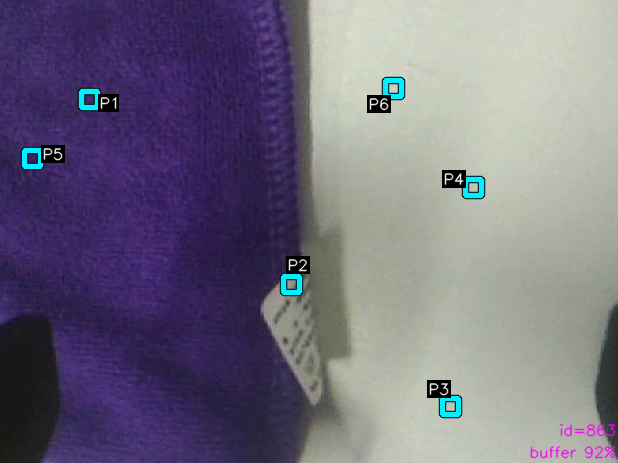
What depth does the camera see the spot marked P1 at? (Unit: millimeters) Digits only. 131
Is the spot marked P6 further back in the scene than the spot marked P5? Nope
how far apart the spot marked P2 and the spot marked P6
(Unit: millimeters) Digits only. 38
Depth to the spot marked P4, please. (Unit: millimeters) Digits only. 116
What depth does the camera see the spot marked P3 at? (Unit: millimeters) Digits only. 128
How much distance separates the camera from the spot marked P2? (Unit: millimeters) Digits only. 123
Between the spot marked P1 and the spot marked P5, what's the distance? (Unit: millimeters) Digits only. 21
